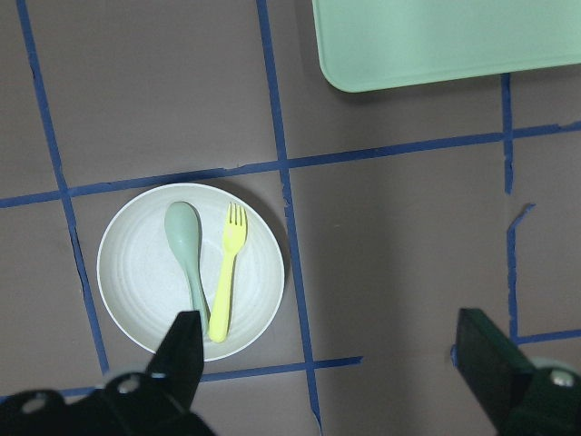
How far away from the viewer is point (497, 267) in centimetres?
47.2

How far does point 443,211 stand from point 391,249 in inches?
2.71

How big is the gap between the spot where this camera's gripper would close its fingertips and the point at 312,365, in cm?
36.3

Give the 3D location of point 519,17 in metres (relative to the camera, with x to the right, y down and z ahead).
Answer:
(0.219, -0.196, 0.417)

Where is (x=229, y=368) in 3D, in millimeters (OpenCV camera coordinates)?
(-80, 178, 497)

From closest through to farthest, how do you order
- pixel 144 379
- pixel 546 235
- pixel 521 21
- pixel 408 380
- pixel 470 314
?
pixel 144 379 → pixel 470 314 → pixel 521 21 → pixel 546 235 → pixel 408 380

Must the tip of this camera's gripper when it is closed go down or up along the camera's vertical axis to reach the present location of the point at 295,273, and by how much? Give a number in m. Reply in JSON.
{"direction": "down", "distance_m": 0.025}

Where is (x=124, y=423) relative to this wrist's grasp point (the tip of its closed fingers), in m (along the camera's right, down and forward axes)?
(-0.046, 0.003, -0.074)

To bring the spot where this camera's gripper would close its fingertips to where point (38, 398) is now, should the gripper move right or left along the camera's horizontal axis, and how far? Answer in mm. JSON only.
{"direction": "left", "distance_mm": 69}

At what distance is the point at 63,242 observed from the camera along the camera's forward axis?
46.5cm

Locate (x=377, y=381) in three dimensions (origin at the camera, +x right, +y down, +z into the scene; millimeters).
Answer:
(93, 195, 500)

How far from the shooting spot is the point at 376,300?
0.480m

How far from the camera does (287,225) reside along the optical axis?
0.463 m

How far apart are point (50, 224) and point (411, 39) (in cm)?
42.6

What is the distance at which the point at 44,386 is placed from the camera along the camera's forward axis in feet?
1.641

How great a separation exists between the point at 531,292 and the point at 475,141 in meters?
0.185

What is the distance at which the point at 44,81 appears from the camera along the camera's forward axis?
42.9 cm

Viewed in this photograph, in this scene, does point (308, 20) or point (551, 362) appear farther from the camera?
point (551, 362)

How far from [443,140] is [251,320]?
283mm

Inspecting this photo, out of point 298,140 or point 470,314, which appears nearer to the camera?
point 470,314

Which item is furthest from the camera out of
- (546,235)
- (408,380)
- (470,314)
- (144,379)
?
(408,380)

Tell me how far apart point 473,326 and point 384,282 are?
0.350m

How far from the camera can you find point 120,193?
1.494ft

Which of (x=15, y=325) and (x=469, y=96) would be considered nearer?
(x=469, y=96)

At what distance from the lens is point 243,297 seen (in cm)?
47.4

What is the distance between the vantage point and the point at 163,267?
47.0 centimetres

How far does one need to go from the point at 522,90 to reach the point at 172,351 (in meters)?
0.446
